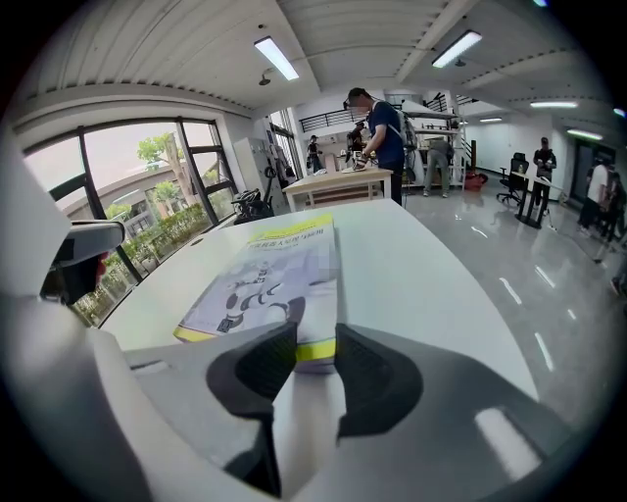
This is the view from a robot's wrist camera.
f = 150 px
Prompt: The spot at column 266, row 171 to the spot at column 378, row 293, how far? I need it in cm. Answer in JSON.
Response: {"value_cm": 227}

Prompt: Is the spot at column 211, row 200 at a shallower depth than the spot at column 244, row 221? Answer in JSON.
Response: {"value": false}

Prompt: Next, the distance between the spot at column 387, row 162 and the spot at column 244, row 221. I need it in cm. Answer in JSON.
Response: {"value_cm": 195}

Prompt: From the camera's point of view, which is nearer: the spot at column 378, row 293 or the spot at column 237, row 162? Answer in JSON.
Response: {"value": "spot at column 378, row 293"}

